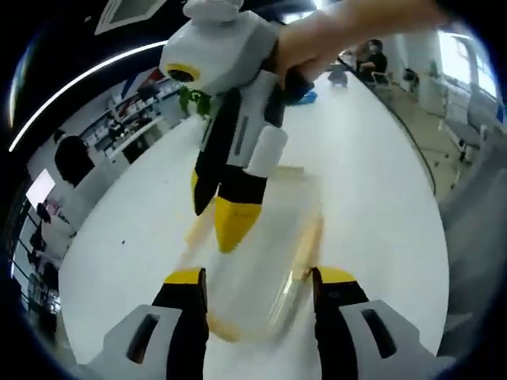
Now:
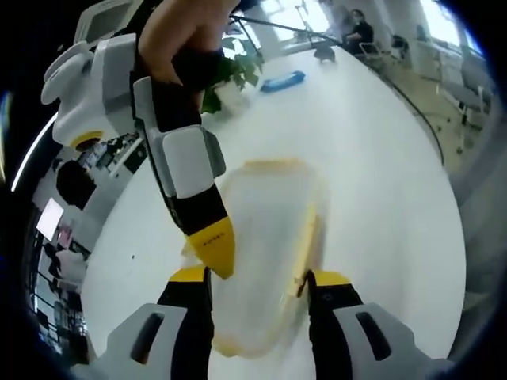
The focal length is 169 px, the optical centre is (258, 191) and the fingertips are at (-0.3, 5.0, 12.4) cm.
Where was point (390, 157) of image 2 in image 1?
[386, 180]
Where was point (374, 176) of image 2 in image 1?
[370, 195]
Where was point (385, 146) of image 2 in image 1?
[383, 170]
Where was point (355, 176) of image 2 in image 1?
[353, 192]
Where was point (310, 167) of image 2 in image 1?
[313, 178]
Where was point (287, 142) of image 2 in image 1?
[294, 154]
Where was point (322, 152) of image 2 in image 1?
[326, 167]
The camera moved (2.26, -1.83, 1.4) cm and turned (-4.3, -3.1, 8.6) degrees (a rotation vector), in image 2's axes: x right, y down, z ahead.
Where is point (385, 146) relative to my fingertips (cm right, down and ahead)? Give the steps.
Match in image 1: (383, 170)
Lens distortion: too large to triangulate
Estimated depth ≈ 20.3 cm
Right of the camera ≈ 20.1 cm
Down from the camera ≈ -7.2 cm
From the fingertips = (right, down, depth) − fingertips = (20.1, -7.2, 20.3) − (-0.3, 5.0, 12.4) = (20.4, -12.2, 7.9) cm
Between the fingers? no
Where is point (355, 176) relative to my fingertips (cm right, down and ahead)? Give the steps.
Match in image 1: (353, 192)
Lens distortion: too large to triangulate
Estimated depth ≈ 20.1 cm
Right of the camera ≈ 13.2 cm
Down from the camera ≈ -2.0 cm
From the fingertips = (right, down, depth) − fingertips = (13.2, -2.0, 20.1) − (-0.3, 5.0, 12.4) = (13.5, -7.0, 7.7) cm
Between the fingers? no
